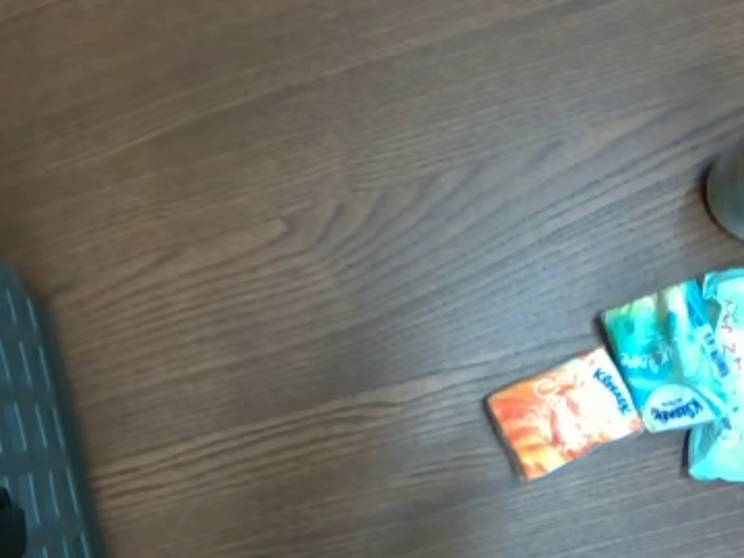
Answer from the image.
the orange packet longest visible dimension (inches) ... 2.9
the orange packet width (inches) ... 1.9
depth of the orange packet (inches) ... 14.7
